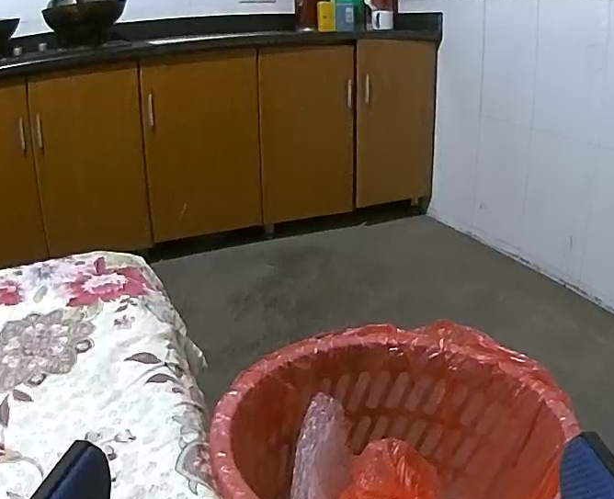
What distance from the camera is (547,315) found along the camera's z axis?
5.097 ft

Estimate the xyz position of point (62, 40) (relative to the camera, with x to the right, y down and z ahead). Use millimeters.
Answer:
(-894, -769, 1842)

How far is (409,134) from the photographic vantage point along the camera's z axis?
2.233 meters

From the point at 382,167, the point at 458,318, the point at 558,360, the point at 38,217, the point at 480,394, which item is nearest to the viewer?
the point at 480,394

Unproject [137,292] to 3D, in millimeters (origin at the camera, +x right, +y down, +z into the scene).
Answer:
(-194, 48, 629)

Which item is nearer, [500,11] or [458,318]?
[458,318]

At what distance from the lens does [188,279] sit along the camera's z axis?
73.20 inches

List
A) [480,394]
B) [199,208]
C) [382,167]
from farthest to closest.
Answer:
[382,167] → [199,208] → [480,394]

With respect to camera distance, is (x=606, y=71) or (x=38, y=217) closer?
(x=606, y=71)

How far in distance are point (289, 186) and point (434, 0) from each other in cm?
97.0

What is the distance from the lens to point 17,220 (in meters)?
1.719

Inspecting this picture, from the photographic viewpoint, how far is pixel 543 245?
1.804 metres

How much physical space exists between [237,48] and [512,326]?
4.143 ft

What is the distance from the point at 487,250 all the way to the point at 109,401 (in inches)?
71.36

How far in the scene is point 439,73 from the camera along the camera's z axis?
7.122ft

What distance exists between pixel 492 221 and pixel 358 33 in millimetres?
864

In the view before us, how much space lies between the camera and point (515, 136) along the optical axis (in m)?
1.849

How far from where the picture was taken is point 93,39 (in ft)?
6.164

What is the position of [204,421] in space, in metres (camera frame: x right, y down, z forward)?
(-0.082, 0.135, 0.431)

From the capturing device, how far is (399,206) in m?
2.436

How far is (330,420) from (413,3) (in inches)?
85.57

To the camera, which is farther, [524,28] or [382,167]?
[382,167]

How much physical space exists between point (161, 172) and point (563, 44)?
4.535 ft
